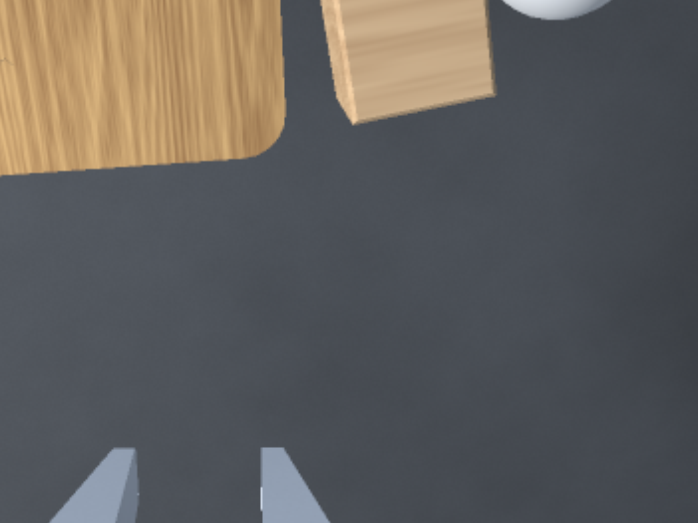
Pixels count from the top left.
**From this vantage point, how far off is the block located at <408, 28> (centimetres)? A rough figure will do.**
It's 20 cm away.

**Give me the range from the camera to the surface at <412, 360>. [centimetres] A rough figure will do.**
Approximately 26 cm.

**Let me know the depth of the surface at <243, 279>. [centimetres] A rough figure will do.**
25 cm, roughly.

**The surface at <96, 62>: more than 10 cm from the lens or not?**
Yes.

